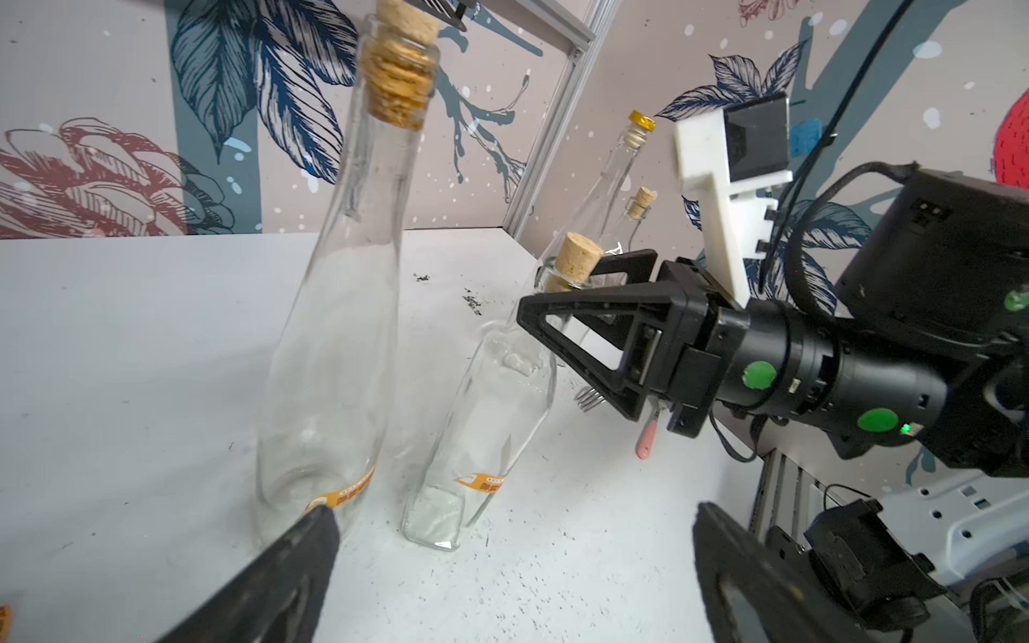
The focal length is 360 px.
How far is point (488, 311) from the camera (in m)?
0.62
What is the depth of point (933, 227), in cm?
14.8
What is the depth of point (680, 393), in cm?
17.3
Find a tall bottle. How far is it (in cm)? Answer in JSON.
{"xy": [334, 334], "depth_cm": 16.8}
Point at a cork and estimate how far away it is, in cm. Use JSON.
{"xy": [575, 262], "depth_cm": 18.8}
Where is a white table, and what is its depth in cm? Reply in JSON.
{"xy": [111, 362], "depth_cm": 31.7}
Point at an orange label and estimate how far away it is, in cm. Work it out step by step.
Position in the image: (481, 485)
Edge pixels: (457, 478), (500, 486)
Size in the image = sqrt((500 - 457)^2 + (486 - 478)^2) = 44 px
Actual size: about 3.2 cm
Distance = focal length * actual size / size in the image = 360 * 3.2 / 44 = 26.2 cm
